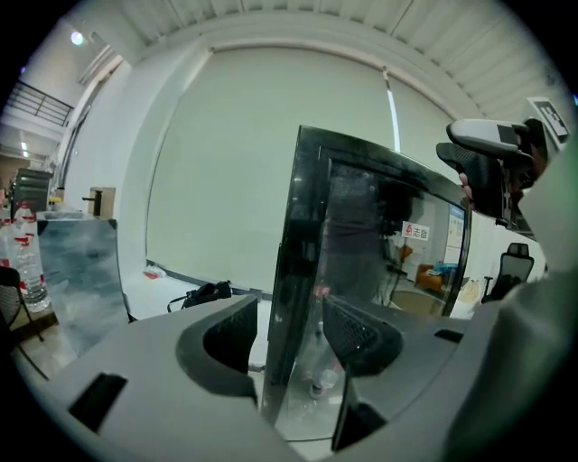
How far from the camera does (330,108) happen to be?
72.9cm

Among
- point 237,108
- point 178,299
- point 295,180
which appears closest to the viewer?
point 295,180

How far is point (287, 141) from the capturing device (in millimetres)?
736

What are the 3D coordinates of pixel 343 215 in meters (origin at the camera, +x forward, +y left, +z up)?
(0.132, -0.054, 0.013)

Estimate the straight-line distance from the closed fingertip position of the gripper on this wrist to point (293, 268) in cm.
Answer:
2.5

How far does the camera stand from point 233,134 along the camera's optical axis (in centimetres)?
72.0

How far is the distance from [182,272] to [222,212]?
52.3 cm

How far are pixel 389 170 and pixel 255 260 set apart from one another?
766 mm

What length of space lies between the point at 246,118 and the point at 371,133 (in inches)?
33.32

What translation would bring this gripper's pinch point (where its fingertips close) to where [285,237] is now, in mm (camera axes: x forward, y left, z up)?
(19, 12, 44)

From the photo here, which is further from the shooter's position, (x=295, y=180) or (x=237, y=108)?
(x=237, y=108)

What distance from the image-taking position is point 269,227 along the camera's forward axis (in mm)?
765

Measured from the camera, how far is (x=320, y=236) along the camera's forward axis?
0.128 metres

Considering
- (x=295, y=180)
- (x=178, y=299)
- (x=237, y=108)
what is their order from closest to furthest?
(x=295, y=180)
(x=178, y=299)
(x=237, y=108)

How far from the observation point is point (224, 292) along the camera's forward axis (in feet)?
2.212

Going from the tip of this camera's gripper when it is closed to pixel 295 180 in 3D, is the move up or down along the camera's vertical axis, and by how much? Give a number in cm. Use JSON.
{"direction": "up", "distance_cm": 9.8}

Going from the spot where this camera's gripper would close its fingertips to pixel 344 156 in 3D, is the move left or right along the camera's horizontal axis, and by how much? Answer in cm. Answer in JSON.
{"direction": "right", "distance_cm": 4.8}

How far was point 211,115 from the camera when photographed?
0.702 m

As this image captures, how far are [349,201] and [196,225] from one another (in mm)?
892

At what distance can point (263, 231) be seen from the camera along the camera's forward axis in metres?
0.765

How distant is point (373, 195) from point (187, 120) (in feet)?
4.130

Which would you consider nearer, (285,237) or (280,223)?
(285,237)

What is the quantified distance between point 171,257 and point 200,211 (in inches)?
16.18

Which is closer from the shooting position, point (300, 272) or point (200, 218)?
point (300, 272)

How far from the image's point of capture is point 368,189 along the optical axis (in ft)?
0.433

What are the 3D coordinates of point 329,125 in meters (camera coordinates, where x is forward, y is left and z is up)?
(0.737, -0.247, 0.656)

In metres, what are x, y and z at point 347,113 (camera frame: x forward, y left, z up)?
(0.734, -0.390, 0.793)
